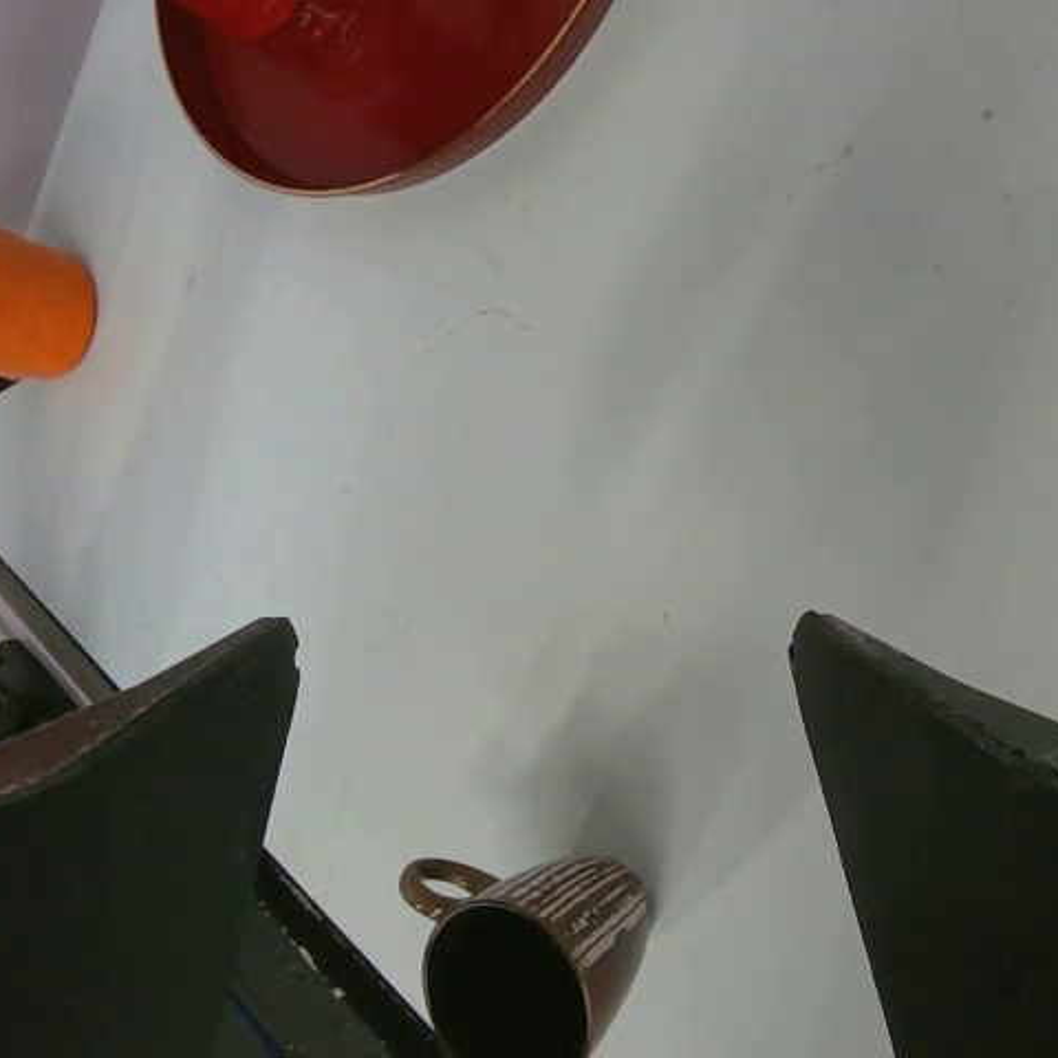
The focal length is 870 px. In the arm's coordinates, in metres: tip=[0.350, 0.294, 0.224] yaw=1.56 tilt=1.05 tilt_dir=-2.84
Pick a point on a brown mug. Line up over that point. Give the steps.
Brown mug: at (532, 957)
Going straight down, the gripper lands at: (810, 615)
Offset right in the picture ≈ -0.104 m
Offset up in the picture ≈ -0.134 m
Picture right, in the arm's axes = (cos(yaw), sin(yaw)) = (cos(1.56), sin(1.56)) = (0.011, 1.000)
Picture up, in the arm's axes = (-sin(yaw), cos(yaw)) = (-1.000, 0.011)
Move = offset right * picture right + offset up * picture up = -0.104 * (0.011, 1.000) + (-0.134) * (-1.000, 0.011) = (0.133, -0.105) m
New position = tip + move = (0.350, 0.294) + (0.133, -0.105) = (0.483, 0.189) m
Distance to move = sqrt(0.133^2 + (-0.105)^2) = 0.169 m
Lined up to begin with (within 0.02 m)? 0.169 >= 0.02, so no
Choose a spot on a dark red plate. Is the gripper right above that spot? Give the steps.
Dark red plate: at (371, 93)
Going straight down, the gripper lands at: (810, 615)
Offset right in the picture ≈ -0.200 m
Offset up in the picture ≈ 0.260 m
Picture right, in the arm's axes = (cos(yaw), sin(yaw)) = (cos(1.56), sin(1.56)) = (0.011, 1.000)
Picture up, in the arm's axes = (-sin(yaw), cos(yaw)) = (-1.000, 0.011)
Move = offset right * picture right + offset up * picture up = -0.200 * (0.011, 1.000) + 0.260 * (-1.000, 0.011) = (-0.262, -0.197) m
New position = tip + move = (0.350, 0.294) + (-0.262, -0.197) = (0.088, 0.097) m
Distance to move = sqrt((-0.262)^2 + (-0.197)^2) = 0.328 m
Lined up (within 0.02 m)? 0.328 >= 0.02, so no
